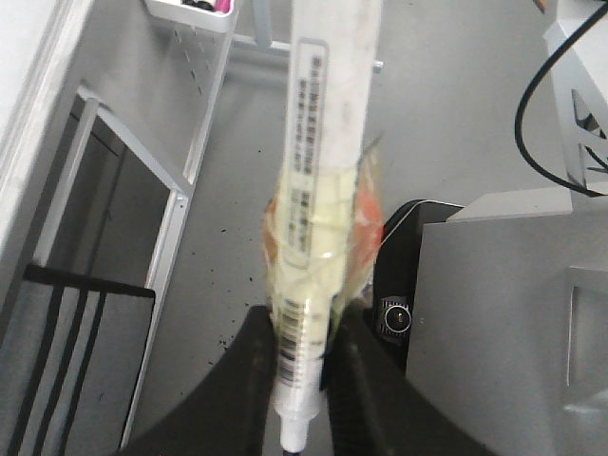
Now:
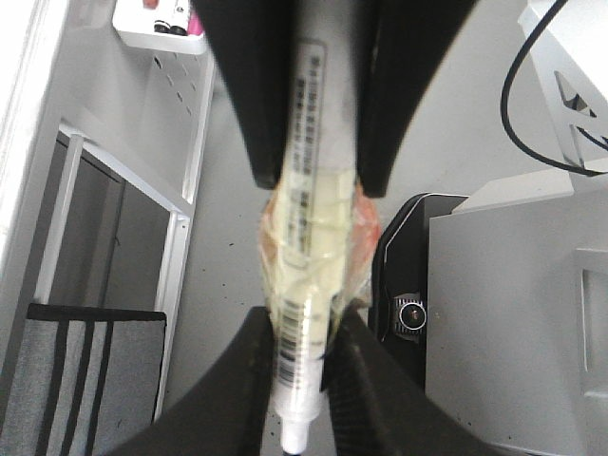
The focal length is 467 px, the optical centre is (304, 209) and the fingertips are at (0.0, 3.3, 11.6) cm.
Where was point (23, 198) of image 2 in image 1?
[40, 152]
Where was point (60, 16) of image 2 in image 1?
out of view
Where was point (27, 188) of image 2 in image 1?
[44, 143]
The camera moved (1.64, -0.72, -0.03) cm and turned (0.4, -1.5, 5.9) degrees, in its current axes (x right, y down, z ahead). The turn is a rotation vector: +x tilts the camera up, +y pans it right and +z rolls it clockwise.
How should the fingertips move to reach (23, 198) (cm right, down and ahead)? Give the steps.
Match in image 1: (40, 152)
Lens distortion: small
With the camera's turn undone = (40, 152) rotated by (-0.4, 1.5, -5.9) degrees = (52, 182)
Disparity in x = 52 - 23 = 29 px
Pixels from centre = 52 - 304 = -252 px
Depth = (focal length * move right - pixels from centre * move ahead) / disparity = (467 * 1.64 - (-252) * (-0.03)) / 29 = (765.88 - 7.56) / 29 = 758.32 / 29 = 26.1 cm
Right of the camera: about -15.5 cm
Down from the camera: about -0.6 cm
From the fingertips = (right, down, depth) - fingertips = (-15.5, -0.6, 26.1) - (0.0, 3.3, 11.6) = (-15.5, -3.9, 14.5) cm
Between the fingers? no
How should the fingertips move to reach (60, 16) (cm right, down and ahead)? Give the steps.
Match in image 1: out of view, so can't triangulate
Depth: about 28.3 cm
Right of the camera: about -14.6 cm
Down from the camera: about -11.5 cm
From the fingertips = (right, down, depth) - fingertips = (-14.6, -11.5, 28.3) - (0.0, 3.3, 11.6) = (-14.6, -14.8, 16.7) cm
Between the fingers? no
